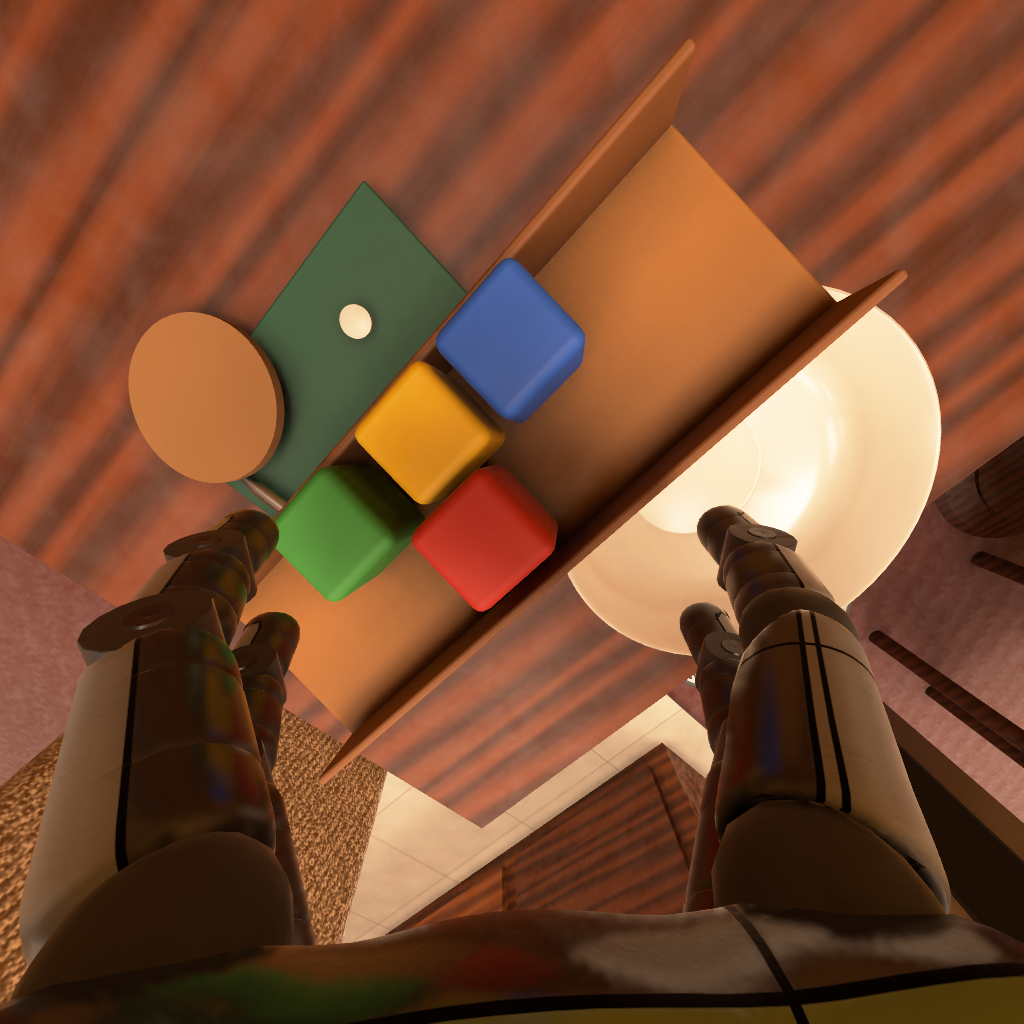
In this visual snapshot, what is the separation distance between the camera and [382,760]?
17.68 inches

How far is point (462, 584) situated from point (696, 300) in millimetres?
174

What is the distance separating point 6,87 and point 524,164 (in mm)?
320

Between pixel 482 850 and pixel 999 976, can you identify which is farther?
pixel 482 850

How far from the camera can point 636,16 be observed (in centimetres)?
24.5

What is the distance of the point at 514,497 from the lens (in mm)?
174

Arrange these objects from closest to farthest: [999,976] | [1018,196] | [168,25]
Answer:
1. [999,976]
2. [168,25]
3. [1018,196]

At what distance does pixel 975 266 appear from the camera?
0.984 ft

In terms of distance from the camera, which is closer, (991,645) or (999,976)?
(999,976)

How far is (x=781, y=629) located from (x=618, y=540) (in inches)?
11.12

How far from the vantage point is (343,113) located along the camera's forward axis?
0.837 feet

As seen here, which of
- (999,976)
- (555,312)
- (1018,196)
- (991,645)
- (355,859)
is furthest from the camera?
(991,645)

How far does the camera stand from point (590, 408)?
0.677 feet

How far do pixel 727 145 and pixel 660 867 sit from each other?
1605 millimetres

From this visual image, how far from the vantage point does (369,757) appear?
0.447 metres

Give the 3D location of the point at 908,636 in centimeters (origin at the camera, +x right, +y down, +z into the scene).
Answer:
(135.5, 42.5, 136.6)

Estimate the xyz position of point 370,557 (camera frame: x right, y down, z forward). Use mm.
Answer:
(-65, 21, 184)

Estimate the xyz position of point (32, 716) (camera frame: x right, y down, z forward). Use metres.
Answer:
(-1.602, 0.683, 1.335)

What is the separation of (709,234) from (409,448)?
171 mm

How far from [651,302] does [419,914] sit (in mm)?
2474

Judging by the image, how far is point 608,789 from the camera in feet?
4.913

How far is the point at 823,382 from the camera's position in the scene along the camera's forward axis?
29.5cm

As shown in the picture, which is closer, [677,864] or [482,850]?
[677,864]
